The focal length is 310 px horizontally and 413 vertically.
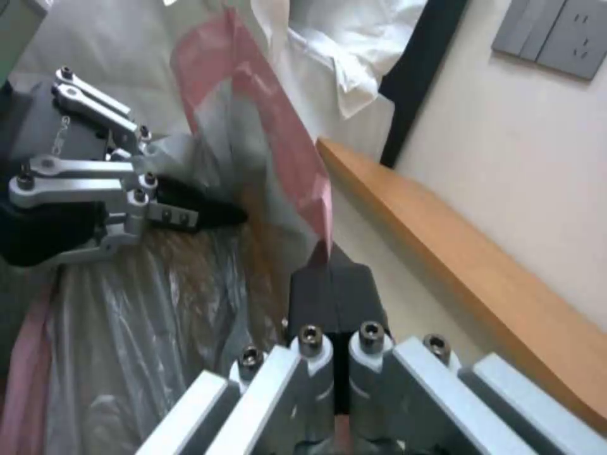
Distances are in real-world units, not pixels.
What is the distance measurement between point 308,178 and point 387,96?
60.3cm

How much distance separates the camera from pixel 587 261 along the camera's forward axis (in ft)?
1.516

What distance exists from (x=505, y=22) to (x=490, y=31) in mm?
26

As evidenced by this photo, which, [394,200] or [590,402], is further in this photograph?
[394,200]

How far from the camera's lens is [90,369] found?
0.147 metres

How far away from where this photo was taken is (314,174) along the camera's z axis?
122 mm

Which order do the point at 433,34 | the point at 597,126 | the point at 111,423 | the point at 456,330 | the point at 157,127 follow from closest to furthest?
the point at 111,423, the point at 456,330, the point at 157,127, the point at 597,126, the point at 433,34

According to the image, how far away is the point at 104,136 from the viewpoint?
0.167 meters

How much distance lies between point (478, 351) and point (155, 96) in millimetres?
392

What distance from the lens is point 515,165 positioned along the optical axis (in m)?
0.547

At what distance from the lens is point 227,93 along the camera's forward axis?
0.152 meters

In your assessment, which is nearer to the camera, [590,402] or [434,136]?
[590,402]

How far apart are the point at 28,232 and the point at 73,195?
0.064 ft

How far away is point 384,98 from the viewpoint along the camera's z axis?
643 mm

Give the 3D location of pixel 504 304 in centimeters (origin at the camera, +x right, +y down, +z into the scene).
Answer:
(18.9, 5.4, 28.4)

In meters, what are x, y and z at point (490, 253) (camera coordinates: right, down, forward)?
(0.275, 0.028, 0.447)

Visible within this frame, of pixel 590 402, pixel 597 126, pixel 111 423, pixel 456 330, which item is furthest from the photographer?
pixel 597 126

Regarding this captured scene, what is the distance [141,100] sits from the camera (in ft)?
1.140

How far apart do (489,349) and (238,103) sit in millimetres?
259

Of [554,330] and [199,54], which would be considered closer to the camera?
[199,54]

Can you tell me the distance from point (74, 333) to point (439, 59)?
2.358ft

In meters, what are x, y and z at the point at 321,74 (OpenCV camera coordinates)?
(0.031, -0.198, 0.523)

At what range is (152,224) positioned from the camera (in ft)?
0.574
